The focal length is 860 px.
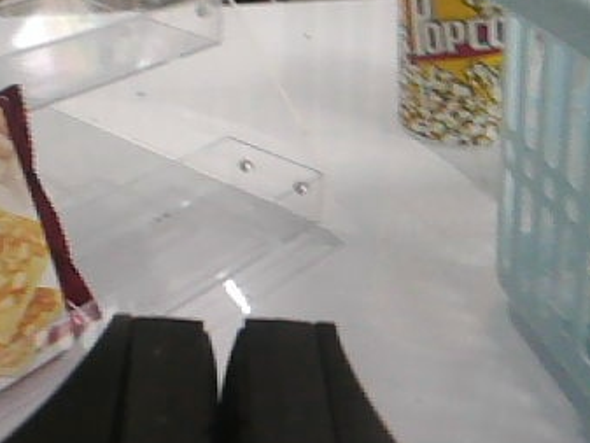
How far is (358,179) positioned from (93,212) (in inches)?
6.93

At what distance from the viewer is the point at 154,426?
89mm

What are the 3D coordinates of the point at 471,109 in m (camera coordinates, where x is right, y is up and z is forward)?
(0.122, 0.078, 0.608)

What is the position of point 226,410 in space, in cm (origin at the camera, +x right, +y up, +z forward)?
(-0.8, -2.1, 9.8)

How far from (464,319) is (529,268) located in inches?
1.92

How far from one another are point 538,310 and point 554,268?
0.03 metres

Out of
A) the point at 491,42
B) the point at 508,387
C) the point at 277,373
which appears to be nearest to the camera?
the point at 277,373

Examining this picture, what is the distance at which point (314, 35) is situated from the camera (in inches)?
32.57

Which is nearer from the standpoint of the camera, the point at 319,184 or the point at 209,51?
the point at 319,184

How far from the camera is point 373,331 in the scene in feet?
1.44

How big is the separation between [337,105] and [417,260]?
224 millimetres

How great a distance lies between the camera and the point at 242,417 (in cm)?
9.1

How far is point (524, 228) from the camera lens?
16.31 inches

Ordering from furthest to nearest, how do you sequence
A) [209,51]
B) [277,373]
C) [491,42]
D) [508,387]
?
[209,51]
[491,42]
[508,387]
[277,373]

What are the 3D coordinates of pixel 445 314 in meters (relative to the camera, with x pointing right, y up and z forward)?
(0.077, -0.047, 0.453)

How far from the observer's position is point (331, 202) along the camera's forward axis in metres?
0.55

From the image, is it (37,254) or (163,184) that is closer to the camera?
(37,254)

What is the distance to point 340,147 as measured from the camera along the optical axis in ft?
2.03

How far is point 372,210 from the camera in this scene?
54.4cm

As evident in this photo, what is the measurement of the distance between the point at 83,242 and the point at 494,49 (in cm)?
29.9

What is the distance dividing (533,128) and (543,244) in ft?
0.17

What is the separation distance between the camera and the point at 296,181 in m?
0.57

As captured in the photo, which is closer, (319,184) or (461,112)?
(319,184)
